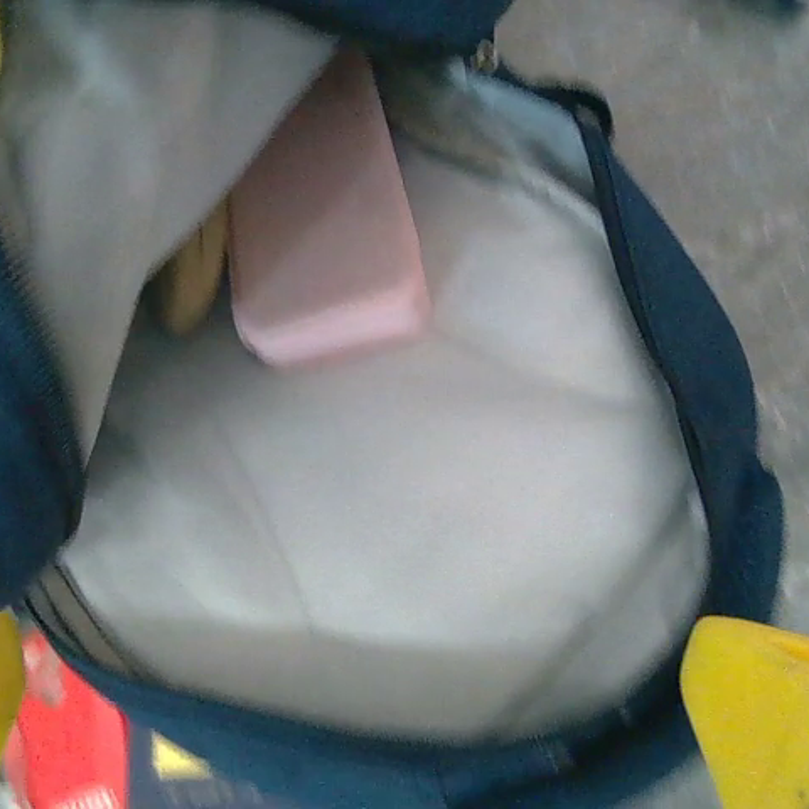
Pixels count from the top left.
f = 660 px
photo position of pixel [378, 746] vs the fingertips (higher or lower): lower
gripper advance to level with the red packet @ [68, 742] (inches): 5.6
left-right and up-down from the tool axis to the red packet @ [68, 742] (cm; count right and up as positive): [-13.7, -21.4]
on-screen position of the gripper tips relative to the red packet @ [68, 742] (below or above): above
